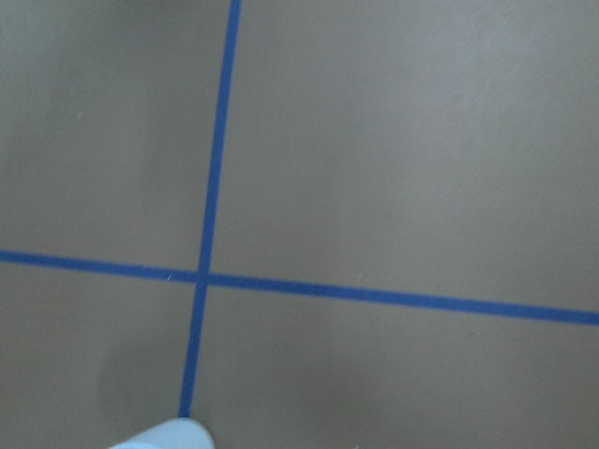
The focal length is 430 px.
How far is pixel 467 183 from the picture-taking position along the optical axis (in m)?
0.362

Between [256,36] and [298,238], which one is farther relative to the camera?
[256,36]

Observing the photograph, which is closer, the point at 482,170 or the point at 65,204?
the point at 482,170

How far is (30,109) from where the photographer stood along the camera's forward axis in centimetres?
41.3

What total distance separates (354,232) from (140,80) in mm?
244

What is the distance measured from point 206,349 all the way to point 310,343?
88 mm

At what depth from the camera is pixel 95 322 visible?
37.7 cm

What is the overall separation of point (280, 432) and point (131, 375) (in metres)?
0.135

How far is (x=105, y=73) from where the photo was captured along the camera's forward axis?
40.9cm

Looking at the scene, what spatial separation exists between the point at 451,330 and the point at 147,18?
394 mm

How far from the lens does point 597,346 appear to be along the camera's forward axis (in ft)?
1.095

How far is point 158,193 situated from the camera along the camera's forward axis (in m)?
0.389

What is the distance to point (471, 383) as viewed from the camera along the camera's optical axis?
13.36 inches

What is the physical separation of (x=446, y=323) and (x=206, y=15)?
0.349m

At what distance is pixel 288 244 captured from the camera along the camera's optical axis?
37.0 cm

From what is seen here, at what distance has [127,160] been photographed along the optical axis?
1.298 feet

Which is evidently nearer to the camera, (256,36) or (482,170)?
(482,170)

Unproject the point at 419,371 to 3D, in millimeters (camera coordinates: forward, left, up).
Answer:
(345, -96, -119)

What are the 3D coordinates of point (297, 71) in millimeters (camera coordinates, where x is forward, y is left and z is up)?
(389, 2, 136)

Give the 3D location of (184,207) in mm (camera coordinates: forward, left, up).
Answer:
(384, 102, 14)

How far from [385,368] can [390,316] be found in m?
0.041
